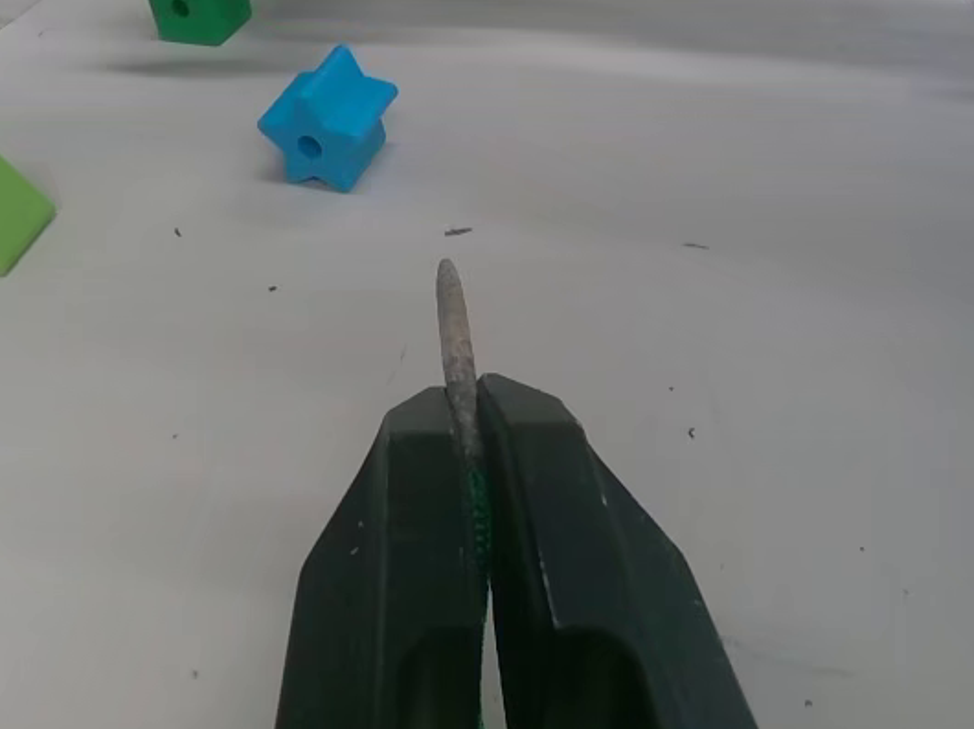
The blue block width?
[A] 64 millimeters
[B] 16 millimeters
[C] 32 millimeters
[D] 8 millimeters
Answer: [C] 32 millimeters
